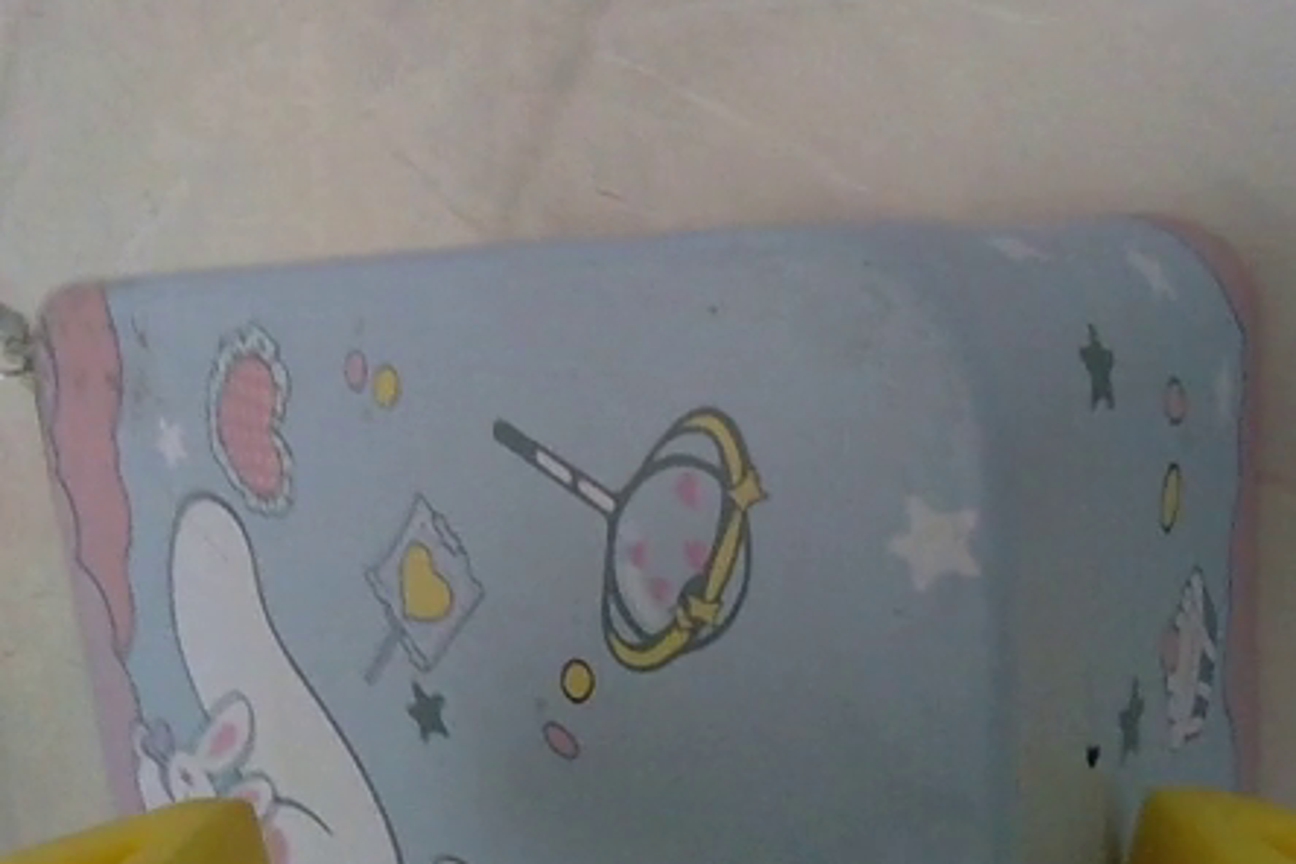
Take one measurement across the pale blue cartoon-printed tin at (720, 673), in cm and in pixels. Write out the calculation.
True span ~ 14.2 cm
Edge pixels: (94, 685), (1250, 664)
Apparent span = sqrt((1250 - 94)**2 + (685 - 664)**2) = 1156 px
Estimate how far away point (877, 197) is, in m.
0.151
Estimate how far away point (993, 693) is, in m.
0.073
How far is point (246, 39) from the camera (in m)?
0.231
